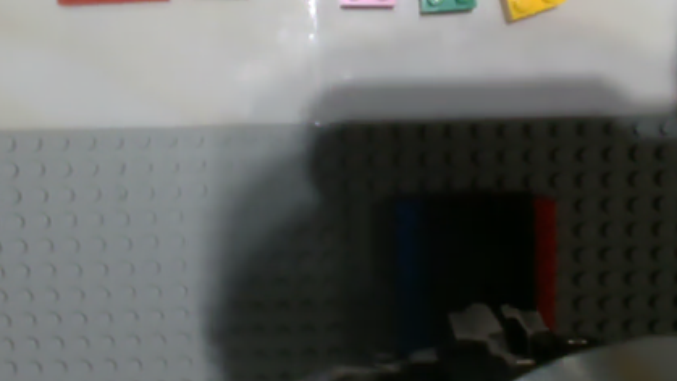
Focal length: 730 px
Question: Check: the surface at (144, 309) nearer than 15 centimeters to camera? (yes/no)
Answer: no

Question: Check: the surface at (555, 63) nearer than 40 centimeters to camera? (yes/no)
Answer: yes

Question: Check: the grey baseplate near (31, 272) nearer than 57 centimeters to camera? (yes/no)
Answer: yes

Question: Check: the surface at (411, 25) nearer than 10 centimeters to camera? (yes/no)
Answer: no

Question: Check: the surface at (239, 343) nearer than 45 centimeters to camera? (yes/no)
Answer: yes

